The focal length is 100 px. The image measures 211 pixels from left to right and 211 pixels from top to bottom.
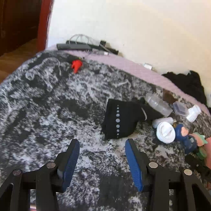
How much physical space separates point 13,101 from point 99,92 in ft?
0.81

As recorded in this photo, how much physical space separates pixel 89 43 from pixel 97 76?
399mm

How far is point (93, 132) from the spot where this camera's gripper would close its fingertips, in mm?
110

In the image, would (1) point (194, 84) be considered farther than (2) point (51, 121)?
Yes

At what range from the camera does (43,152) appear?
0.17m

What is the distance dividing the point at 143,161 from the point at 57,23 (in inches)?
33.25

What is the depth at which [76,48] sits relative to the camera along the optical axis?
49.5 centimetres

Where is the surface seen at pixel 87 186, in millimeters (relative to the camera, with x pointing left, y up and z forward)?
(31, -142, 158)

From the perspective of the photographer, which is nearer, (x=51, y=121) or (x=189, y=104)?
(x=51, y=121)

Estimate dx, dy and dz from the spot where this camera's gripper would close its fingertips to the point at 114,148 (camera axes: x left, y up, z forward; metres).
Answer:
(-0.023, -0.053, 0.096)

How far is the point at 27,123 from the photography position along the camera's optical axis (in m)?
0.19

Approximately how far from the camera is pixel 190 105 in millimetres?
519

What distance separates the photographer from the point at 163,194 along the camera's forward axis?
0.136ft

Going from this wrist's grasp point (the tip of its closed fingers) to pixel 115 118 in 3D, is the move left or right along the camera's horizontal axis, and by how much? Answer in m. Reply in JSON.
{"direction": "right", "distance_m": 0.027}

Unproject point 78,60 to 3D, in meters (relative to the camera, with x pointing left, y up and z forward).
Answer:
(0.097, 0.162, 0.376)

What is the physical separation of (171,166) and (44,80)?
1.432ft

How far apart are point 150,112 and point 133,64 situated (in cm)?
37.7

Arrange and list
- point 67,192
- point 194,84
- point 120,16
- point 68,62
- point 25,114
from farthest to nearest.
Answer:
point 194,84 → point 120,16 → point 68,62 → point 25,114 → point 67,192

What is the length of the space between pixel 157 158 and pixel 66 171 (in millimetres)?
252

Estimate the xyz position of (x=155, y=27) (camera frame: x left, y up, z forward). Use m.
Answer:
(-0.289, 0.454, 0.482)

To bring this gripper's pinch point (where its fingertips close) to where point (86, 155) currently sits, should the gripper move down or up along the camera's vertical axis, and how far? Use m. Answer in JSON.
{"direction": "down", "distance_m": 0.059}

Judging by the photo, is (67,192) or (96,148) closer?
(67,192)

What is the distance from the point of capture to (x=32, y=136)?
7.18 inches

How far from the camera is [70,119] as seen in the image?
0.783 feet

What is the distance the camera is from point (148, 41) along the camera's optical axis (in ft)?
1.82

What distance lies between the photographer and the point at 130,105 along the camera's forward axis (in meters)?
0.28

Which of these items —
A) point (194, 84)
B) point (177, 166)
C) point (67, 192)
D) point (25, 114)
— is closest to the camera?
point (67, 192)
